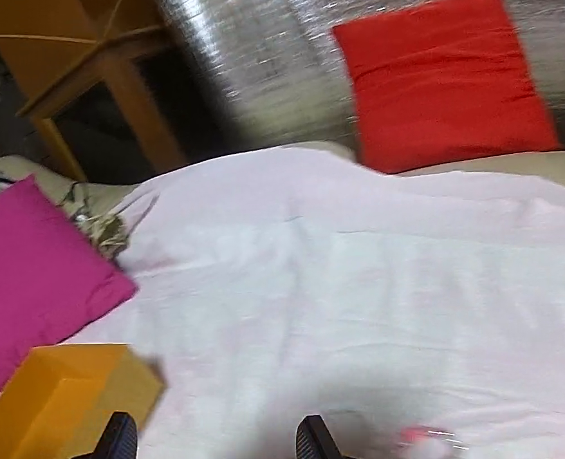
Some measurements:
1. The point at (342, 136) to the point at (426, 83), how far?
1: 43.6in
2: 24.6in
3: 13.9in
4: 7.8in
3
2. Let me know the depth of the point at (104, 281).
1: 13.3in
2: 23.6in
2
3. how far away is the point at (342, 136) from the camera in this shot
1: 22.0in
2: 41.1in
2
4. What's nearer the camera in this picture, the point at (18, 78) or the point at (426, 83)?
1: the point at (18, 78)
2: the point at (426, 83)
2
